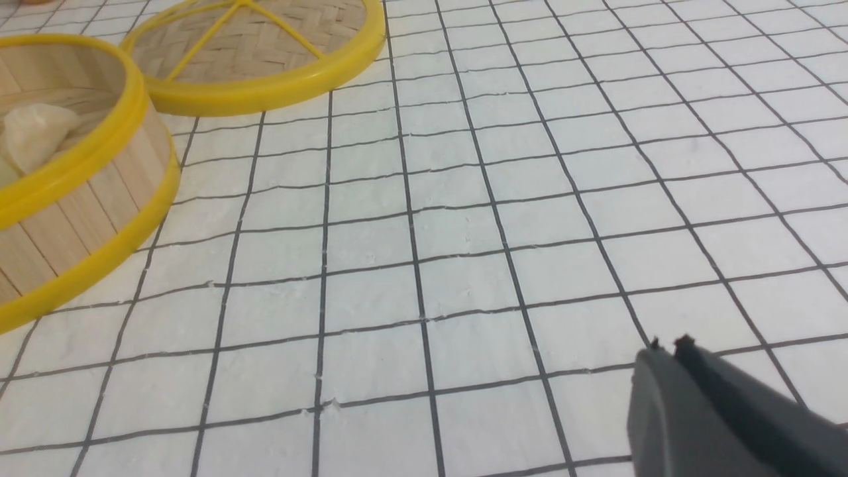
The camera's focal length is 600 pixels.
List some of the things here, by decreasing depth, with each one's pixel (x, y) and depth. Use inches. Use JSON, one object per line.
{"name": "yellow woven steamer lid", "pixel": [195, 57], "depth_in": 17.8}
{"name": "white dumpling", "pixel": [32, 134], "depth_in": 13.7}
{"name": "yellow bamboo steamer basket", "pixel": [66, 224], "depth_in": 11.7}

